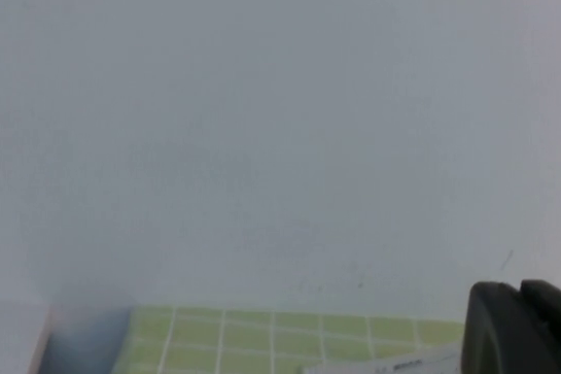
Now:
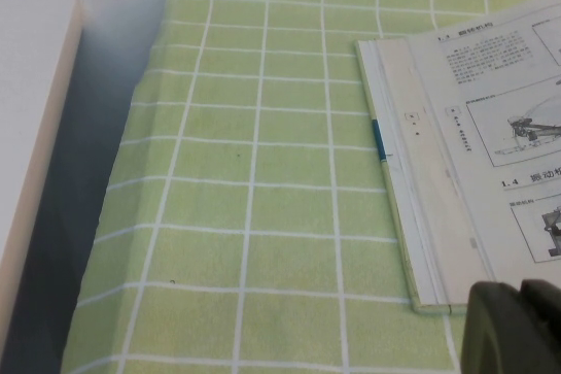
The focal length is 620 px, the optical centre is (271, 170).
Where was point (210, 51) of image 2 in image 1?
[168, 372]
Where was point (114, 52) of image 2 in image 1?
[75, 357]
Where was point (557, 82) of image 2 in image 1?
out of view
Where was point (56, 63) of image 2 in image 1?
out of view
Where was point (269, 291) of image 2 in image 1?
out of view
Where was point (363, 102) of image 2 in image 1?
out of view
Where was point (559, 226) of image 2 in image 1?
out of view
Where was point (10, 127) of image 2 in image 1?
out of view
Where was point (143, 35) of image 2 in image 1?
[105, 343]
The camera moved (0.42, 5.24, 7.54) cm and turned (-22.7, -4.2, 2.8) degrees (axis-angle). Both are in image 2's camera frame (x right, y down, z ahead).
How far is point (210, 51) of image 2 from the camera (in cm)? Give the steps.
Same point in image 1: (168, 372)
Lens distortion: small
Corrected for the turn = (168, 372) rotated by (22.7, 4.2, -2.8) degrees = (222, 122)
Shift in y = 122 − 51 = 71 px
Pixels from centre = 122 − 170 = -48 px
Depth = (focal length × move down − pixels from centre × move ahead) ÷ shift = (620 × 5.24 − (-48) × 7.54) ÷ 71 = (3248.8 − (-361.92)) ÷ 71 = 3610.72 ÷ 71 = 50.9 cm
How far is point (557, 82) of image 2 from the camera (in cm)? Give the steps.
Same point in image 1: out of view, so can't triangulate
Estimated depth ≈ 41.4 cm
